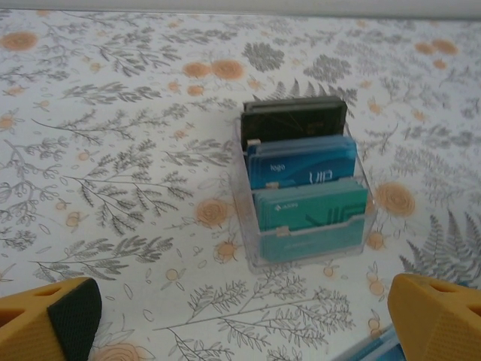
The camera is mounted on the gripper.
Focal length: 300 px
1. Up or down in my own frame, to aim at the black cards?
up
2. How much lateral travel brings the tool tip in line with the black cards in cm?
4.5 cm to the right
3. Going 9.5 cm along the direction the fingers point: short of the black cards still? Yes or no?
yes
